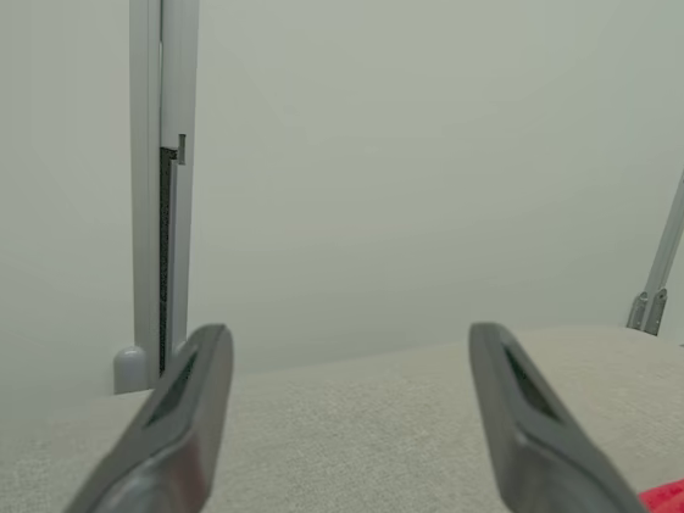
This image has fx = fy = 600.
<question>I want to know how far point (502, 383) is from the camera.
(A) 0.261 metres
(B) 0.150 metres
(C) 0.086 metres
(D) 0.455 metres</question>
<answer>(C) 0.086 metres</answer>
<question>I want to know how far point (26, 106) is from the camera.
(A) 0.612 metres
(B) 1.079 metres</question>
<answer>(A) 0.612 metres</answer>
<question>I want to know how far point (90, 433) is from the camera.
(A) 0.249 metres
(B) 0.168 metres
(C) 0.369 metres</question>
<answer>(C) 0.369 metres</answer>
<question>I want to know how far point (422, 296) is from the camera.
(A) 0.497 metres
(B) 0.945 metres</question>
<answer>(B) 0.945 metres</answer>
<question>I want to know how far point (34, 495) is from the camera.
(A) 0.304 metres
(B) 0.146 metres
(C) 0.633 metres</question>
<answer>(A) 0.304 metres</answer>
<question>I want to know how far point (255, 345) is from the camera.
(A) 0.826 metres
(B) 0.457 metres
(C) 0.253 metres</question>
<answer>(A) 0.826 metres</answer>
